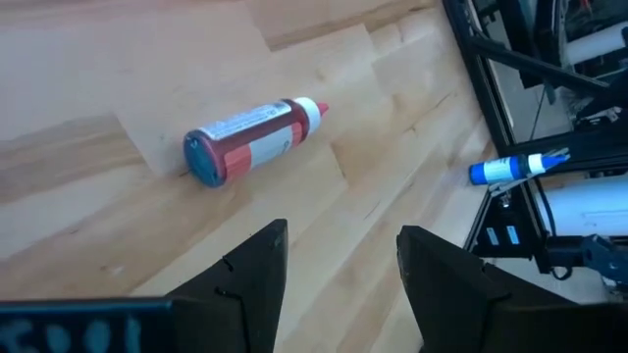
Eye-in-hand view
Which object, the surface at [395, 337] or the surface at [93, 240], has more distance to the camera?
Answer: surface at [395, 337]
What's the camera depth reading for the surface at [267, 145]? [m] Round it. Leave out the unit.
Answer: 0.19
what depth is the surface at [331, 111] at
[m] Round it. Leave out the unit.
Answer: 0.29
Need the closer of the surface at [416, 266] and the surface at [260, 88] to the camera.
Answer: surface at [416, 266]
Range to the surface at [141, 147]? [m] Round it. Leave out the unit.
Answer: 0.17
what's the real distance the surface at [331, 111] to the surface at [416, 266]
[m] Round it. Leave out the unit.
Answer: 0.22
